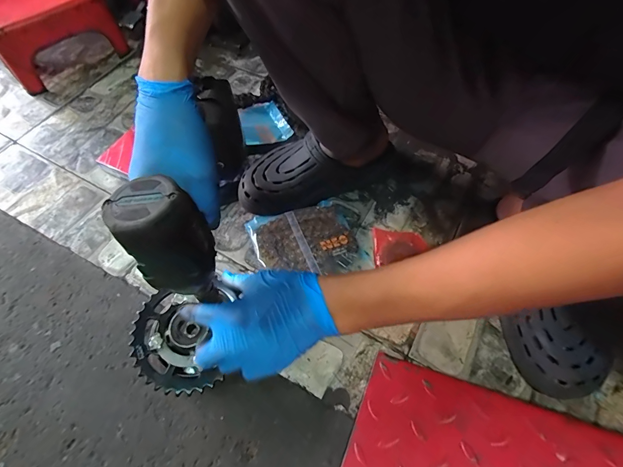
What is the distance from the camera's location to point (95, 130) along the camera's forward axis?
634 mm

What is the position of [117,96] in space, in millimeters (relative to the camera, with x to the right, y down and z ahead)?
(-416, -295, 683)

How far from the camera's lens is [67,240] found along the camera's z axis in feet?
1.673

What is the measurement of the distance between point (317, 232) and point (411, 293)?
0.819ft

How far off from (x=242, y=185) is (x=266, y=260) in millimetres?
128

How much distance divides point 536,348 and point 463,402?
0.112 metres

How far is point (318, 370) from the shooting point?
1.409 feet

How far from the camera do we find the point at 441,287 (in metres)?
0.261

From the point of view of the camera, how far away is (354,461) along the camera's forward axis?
37.4 centimetres

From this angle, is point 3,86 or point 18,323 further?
point 3,86

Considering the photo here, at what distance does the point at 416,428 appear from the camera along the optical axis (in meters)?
0.380

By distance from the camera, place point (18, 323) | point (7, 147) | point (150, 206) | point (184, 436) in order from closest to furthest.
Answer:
point (150, 206)
point (184, 436)
point (18, 323)
point (7, 147)

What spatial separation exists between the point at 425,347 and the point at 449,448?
0.373 ft

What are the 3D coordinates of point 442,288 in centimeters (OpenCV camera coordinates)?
(9.6, 4.1, 26.1)

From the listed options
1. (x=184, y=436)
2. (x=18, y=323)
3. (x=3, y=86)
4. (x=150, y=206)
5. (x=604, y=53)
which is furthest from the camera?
(x=3, y=86)

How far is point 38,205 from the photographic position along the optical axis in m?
0.540

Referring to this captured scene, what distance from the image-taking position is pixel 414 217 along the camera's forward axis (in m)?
0.548

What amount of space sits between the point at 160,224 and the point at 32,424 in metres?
0.358

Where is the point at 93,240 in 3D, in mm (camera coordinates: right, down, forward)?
(-348, 11, 509)

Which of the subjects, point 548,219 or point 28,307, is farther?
point 28,307

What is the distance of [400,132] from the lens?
2.086ft

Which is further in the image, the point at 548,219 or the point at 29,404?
the point at 29,404

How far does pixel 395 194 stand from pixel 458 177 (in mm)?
118
